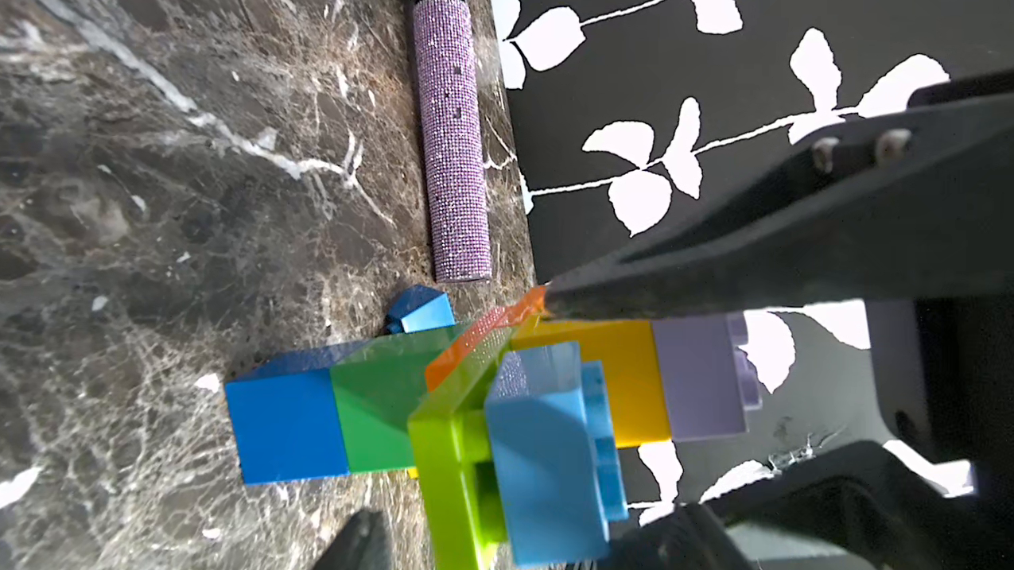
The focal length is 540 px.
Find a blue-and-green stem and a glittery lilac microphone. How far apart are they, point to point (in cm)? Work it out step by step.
Blue-and-green stem: pixel (282, 432), depth ≈ 16.8 cm
Glittery lilac microphone: pixel (452, 125), depth ≈ 35.1 cm
Difference in the image plane ≈ 12.6 cm
Depth difference = 35.1 - 16.8 = 18.3 cm
Distance = sqrt(difference in the image plane^2 + depth difference^2) = sqrt(12.6^2 + 18.3^2) = 22.2 cm
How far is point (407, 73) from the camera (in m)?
0.366
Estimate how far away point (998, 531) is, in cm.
10.1
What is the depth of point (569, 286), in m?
0.097
